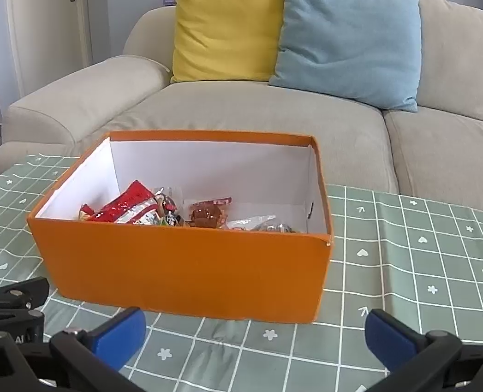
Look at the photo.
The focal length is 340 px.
Question: What is the depth value of the red packet at pixel 128,206?
1: 62.9 centimetres 2: 37.8 centimetres
Answer: 2

Question: Tell me if the surface at 358,296 is nearer to the camera than 50 centimetres.
1: No 2: Yes
Answer: 2

Question: Which of these is closer to the viewer: the surface at 62,31 or the surface at 115,188?
1: the surface at 62,31 2: the surface at 115,188
Answer: 2

Question: Please report the distance between the lens and the surface at 370,29.
1: 41.0 centimetres 2: 86.4 centimetres
Answer: 2

Question: Please tell me the depth of the surface at 356,28 as seen from the camera.
1: 40.9 centimetres 2: 87.4 centimetres 3: 19.1 centimetres 4: 186.9 centimetres
Answer: 2

Question: Which is closest to the camera between the surface at 91,24 and the surface at 192,86?
1: the surface at 192,86 2: the surface at 91,24
Answer: 1

